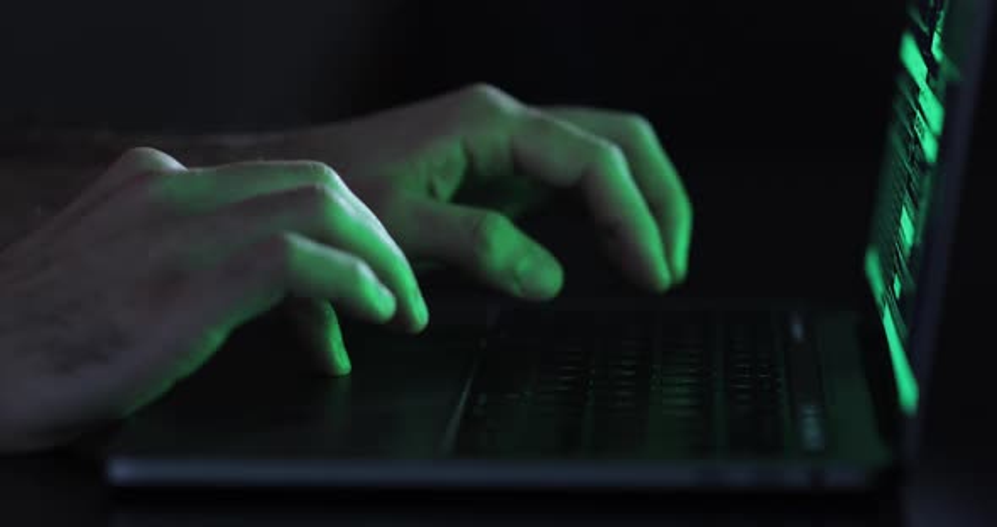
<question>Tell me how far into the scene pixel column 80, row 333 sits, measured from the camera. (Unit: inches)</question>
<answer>Maybe 25.1in.</answer>
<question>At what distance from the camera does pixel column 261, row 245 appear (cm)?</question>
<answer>Approximately 62.9cm.</answer>
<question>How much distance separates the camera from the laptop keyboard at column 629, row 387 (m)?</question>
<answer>I'd estimate 0.673m.</answer>
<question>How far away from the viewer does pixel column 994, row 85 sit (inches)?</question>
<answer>22.8in, roughly.</answer>
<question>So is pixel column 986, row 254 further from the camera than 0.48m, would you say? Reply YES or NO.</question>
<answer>YES.</answer>
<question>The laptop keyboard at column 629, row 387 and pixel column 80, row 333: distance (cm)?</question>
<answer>Roughly 16.9cm.</answer>
